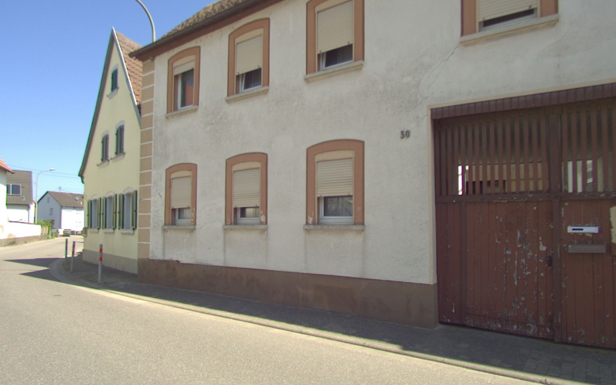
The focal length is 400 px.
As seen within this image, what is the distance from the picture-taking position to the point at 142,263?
1015 cm

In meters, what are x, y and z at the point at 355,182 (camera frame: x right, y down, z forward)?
(0.79, -0.16, 7.01)

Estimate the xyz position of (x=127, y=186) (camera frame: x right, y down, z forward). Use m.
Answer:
(-6.09, -0.19, 13.18)

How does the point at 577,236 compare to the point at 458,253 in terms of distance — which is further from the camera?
the point at 458,253

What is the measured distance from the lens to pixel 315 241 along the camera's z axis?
24.0 feet

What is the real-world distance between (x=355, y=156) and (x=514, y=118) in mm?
2535

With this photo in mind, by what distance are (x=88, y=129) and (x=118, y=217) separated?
17.9ft

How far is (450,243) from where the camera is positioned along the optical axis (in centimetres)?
643

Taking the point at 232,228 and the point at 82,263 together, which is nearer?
the point at 232,228

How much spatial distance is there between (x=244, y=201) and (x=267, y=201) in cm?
64

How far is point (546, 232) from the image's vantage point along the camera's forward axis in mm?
5730

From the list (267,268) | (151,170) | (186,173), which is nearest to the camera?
(267,268)

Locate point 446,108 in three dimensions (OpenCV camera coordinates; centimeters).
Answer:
(206, -121, 628)

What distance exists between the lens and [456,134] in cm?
785

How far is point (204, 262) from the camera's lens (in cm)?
885

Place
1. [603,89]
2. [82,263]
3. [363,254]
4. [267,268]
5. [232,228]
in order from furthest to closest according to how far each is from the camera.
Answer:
1. [82,263]
2. [232,228]
3. [267,268]
4. [363,254]
5. [603,89]

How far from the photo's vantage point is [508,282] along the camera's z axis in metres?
5.92

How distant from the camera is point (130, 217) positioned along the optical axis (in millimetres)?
13473

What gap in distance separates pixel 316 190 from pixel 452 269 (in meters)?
2.61

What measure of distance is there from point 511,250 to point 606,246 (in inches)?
41.7

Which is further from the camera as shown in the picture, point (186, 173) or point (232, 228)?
point (186, 173)

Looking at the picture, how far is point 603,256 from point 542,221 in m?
0.77

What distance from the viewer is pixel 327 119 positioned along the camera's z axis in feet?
24.2
